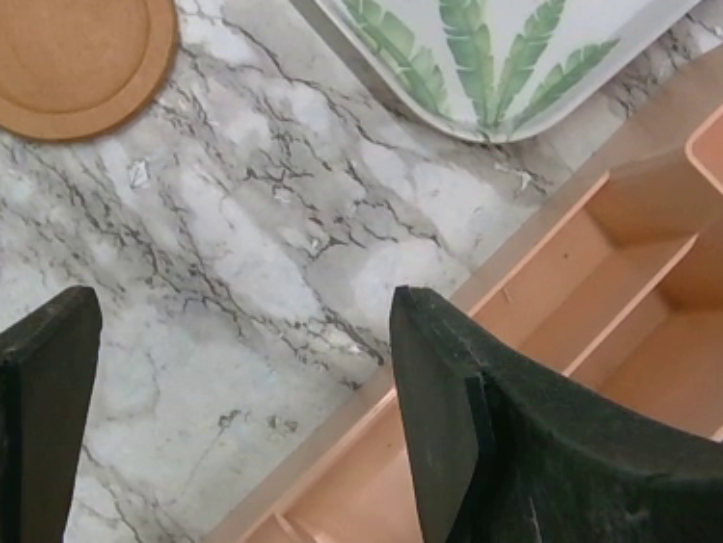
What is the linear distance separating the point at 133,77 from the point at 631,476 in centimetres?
26.0

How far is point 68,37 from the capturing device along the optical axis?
276 millimetres

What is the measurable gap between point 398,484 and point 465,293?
7.1 centimetres

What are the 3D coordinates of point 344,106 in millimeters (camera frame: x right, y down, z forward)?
(-7, -65, 299)

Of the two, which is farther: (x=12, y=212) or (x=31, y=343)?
(x=12, y=212)

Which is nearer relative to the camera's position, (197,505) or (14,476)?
(14,476)

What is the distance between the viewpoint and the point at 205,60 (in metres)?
0.290

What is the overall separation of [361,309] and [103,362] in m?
0.100

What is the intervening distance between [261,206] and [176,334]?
0.058 meters

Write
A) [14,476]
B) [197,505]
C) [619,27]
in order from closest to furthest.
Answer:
[14,476] → [197,505] → [619,27]

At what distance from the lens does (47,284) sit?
0.278 m

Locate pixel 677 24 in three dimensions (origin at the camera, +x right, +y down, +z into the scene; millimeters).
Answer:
(131, -104, 323)

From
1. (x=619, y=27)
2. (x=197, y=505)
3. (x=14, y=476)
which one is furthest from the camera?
(x=619, y=27)

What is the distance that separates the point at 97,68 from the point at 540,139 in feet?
0.583

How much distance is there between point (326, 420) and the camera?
11.38 inches

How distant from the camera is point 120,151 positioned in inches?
11.18

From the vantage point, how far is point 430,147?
304 millimetres

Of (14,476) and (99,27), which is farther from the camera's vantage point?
(99,27)

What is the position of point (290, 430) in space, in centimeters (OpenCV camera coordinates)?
(-2.7, 6.0, 29.1)

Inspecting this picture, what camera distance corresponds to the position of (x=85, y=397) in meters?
0.137

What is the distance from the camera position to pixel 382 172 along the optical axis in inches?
11.82

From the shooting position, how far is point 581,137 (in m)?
0.314

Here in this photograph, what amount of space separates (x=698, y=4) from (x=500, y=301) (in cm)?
15.5
